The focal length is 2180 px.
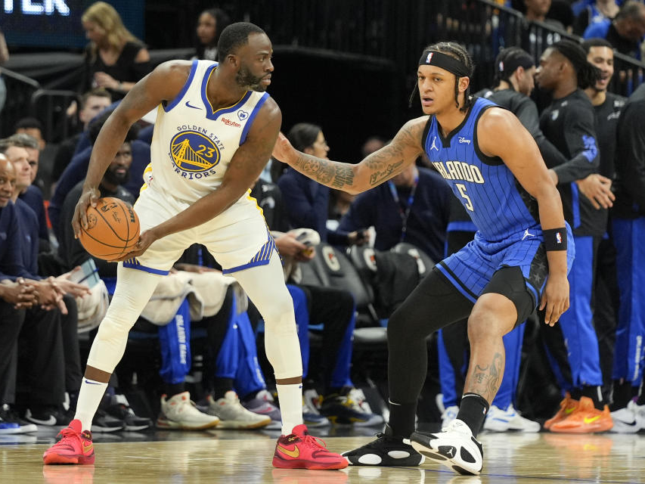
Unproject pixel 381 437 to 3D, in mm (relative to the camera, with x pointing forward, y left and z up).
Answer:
(10129, -274, -909)

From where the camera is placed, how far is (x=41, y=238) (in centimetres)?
1588

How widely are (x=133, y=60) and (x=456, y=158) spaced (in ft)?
33.2

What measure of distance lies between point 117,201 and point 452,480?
187cm

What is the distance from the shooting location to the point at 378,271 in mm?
16504

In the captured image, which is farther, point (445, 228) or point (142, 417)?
point (445, 228)

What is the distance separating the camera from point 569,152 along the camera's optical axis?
46.6 ft

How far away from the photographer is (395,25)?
79.3 ft

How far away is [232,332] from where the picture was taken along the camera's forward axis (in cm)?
1430

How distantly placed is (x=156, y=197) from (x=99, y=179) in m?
0.43

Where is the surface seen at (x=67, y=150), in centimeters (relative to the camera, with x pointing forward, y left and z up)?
(1744, 204, 73)

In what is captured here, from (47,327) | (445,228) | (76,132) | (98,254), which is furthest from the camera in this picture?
(76,132)

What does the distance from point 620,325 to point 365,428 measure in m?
2.14

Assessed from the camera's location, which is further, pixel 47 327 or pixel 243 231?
pixel 47 327

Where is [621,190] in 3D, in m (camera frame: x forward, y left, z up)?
(15.32, -2.11, 0.36)

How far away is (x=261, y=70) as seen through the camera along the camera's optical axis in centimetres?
935

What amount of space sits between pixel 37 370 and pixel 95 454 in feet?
9.94

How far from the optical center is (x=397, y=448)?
1002cm

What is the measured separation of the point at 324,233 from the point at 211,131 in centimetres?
727

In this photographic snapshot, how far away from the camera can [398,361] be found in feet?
32.5

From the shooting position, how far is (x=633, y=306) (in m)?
15.1

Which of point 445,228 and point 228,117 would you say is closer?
point 228,117

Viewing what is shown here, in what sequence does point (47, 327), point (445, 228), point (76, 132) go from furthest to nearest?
point (76, 132)
point (445, 228)
point (47, 327)
